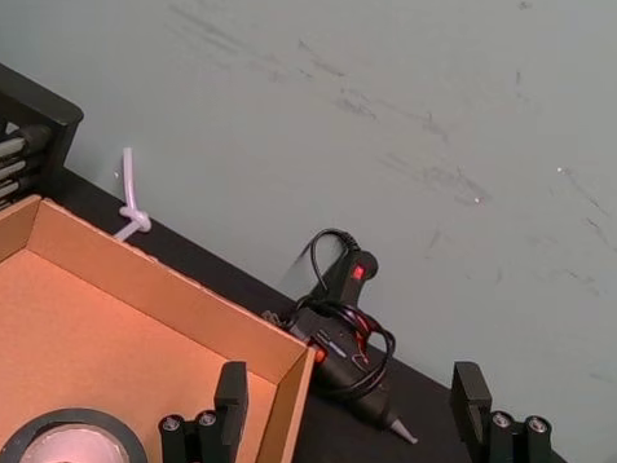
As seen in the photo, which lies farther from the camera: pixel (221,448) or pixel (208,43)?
Pixel (208,43)
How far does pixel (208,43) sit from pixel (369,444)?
305mm
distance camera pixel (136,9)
376mm
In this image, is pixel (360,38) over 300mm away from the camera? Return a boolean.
True
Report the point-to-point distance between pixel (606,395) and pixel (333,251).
275mm
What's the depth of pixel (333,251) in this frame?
421mm
